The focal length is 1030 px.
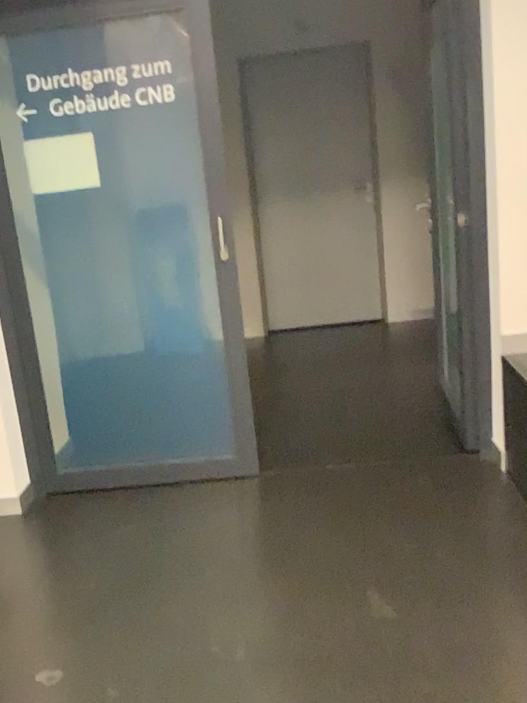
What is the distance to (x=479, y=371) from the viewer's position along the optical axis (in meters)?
4.42

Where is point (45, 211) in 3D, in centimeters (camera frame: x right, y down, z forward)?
(-91, -59, 434)

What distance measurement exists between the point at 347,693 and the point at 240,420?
1929mm

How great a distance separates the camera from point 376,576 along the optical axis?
134 inches

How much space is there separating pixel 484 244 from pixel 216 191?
3.60ft

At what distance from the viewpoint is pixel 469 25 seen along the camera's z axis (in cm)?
404

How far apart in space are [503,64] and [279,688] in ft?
8.02

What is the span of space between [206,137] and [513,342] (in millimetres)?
1471

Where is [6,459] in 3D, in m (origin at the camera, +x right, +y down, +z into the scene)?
(-1.11, 0.46, 4.37)

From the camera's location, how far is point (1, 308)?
4.36 metres

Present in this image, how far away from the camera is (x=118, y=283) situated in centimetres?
436

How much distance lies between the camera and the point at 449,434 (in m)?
5.00

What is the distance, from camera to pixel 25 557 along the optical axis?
12.6 feet

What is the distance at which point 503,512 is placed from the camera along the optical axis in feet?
12.5

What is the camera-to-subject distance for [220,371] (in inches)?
174

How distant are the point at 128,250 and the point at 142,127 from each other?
491 millimetres

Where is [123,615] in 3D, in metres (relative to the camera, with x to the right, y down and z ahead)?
(-0.46, 0.86, 3.29)
